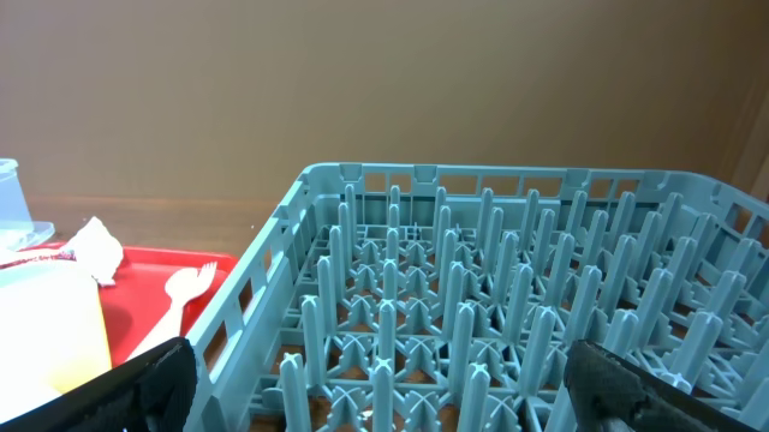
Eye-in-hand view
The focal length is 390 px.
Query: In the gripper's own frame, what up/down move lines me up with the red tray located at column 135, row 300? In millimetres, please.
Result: 176 millimetres down
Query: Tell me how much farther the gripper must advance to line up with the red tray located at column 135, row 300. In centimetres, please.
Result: around 25.3 centimetres
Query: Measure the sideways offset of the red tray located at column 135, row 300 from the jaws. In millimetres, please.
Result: 256 millimetres left
